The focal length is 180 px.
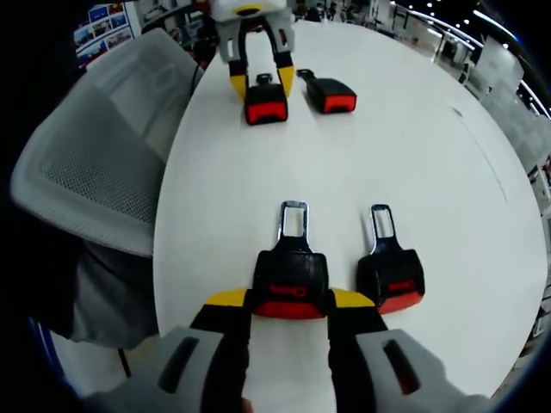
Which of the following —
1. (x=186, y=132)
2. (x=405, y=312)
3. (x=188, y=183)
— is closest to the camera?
(x=405, y=312)

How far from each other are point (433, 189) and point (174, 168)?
0.296m

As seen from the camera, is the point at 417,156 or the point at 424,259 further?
the point at 417,156

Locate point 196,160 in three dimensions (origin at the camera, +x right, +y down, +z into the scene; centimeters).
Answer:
(-9.4, -5.6, 18.1)

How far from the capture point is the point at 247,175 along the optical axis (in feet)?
0.549

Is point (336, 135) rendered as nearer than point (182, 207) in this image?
No

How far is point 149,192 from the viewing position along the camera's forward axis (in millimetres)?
181

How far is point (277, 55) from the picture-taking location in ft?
0.541

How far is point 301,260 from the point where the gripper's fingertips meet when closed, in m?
0.032

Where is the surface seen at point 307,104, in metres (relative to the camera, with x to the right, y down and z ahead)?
(0.035, -0.143, 0.212)

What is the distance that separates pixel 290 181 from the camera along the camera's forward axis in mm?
162

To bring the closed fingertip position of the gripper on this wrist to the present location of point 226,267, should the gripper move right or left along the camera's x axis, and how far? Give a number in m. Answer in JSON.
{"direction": "left", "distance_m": 0.047}

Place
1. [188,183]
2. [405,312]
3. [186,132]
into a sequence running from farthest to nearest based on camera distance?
[186,132] → [188,183] → [405,312]

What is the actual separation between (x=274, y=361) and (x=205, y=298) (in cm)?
7.3

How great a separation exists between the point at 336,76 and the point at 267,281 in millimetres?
347

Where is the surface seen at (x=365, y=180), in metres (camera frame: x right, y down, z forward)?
(0.080, -0.029, 0.158)

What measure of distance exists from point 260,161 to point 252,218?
0.060 m

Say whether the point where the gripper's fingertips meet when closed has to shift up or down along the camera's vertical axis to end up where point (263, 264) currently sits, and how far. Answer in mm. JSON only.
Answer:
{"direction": "up", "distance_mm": 26}

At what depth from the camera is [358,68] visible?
282 mm

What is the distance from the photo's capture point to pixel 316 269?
4.46 inches

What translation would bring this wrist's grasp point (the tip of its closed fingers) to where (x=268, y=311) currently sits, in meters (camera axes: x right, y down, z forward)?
(-0.013, 0.002, -0.022)

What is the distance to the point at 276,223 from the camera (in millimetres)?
146

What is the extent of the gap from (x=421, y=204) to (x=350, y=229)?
0.289 ft

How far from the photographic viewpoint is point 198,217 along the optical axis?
0.499 ft

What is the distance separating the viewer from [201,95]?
250mm

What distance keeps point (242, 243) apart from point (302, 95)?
21.8 centimetres
